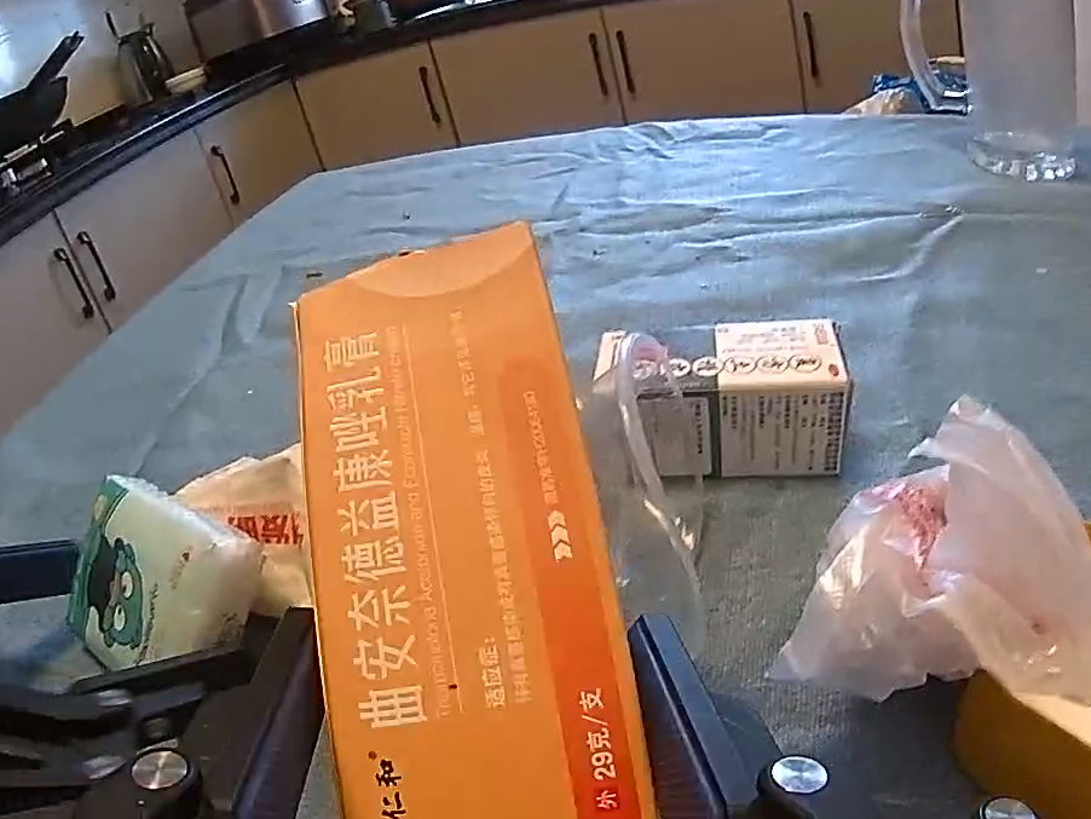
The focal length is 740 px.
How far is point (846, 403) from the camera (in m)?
0.19
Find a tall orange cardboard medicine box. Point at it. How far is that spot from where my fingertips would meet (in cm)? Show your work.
Where the fingertips would meet: pixel (476, 639), depth ≈ 12.9 cm
Tall orange cardboard medicine box: pixel (474, 569), depth ≈ 10.9 cm
Ahead = object depth − fingertip depth = 10.9 − 12.9 = -2.0 cm
Right of the fingertips ≈ -0.1 cm
Down from the fingertips ≈ -1.7 cm
Straight-line distance = √(ahead² + right² + down²) = √((-2.0)² + (-0.1)² + (-1.7)²) = 2.6 cm
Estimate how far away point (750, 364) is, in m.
0.21
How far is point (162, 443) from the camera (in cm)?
32.4
